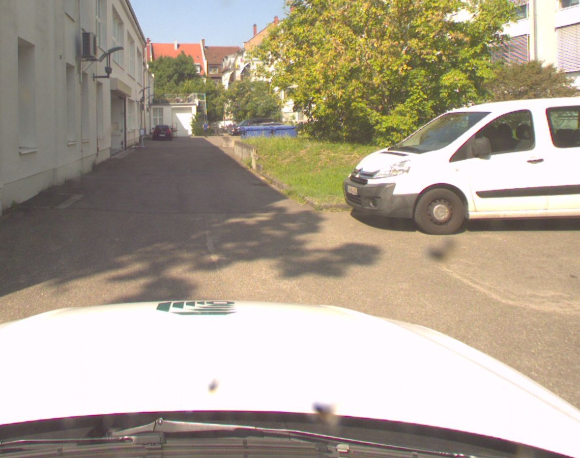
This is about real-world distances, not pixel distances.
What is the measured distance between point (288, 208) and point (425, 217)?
8.73ft

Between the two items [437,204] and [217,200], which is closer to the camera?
[437,204]

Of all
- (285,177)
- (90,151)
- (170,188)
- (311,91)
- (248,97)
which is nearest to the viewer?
(170,188)

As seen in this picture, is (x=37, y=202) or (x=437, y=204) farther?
(x=37, y=202)

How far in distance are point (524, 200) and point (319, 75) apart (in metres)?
8.11

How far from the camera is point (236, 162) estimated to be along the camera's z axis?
61.9 ft

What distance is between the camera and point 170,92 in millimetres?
73500

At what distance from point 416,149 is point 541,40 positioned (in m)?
22.8

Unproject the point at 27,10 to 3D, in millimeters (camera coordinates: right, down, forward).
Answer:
(-5366, -4309, 8324)

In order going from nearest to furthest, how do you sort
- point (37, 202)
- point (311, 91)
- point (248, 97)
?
point (37, 202)
point (311, 91)
point (248, 97)

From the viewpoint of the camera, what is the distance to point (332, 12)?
16382 mm

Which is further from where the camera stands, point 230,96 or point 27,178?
point 230,96

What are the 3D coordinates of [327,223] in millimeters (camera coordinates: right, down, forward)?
(516, -115, 7969)

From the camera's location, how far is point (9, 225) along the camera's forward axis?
22.1ft

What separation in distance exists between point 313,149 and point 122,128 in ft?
51.0

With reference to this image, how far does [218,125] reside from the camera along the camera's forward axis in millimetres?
67666

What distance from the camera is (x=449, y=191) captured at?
7.31 metres

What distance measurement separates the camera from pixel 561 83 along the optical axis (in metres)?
21.2

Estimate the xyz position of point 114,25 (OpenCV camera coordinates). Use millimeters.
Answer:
(-9281, -10509, 22763)

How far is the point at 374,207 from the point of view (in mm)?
7475

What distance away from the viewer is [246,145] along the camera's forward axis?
59.0ft

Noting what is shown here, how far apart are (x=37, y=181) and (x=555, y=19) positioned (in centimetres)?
2555

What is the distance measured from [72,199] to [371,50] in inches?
408
